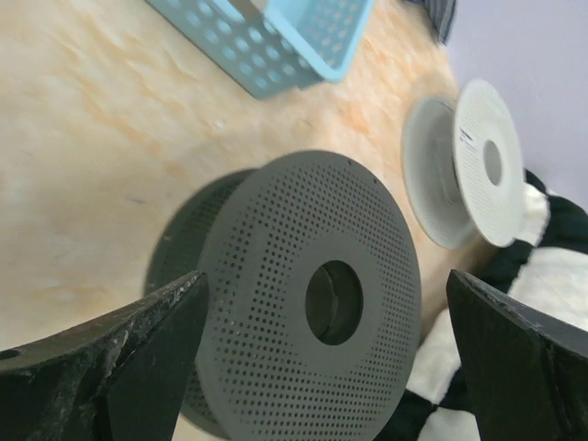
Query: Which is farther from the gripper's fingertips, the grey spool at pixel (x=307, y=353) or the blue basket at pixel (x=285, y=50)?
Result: blue basket
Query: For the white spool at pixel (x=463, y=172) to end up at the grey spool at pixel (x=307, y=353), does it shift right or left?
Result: left
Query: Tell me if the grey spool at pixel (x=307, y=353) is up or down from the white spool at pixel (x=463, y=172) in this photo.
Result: down
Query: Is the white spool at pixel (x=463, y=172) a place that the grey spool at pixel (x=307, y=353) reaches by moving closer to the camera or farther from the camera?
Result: farther
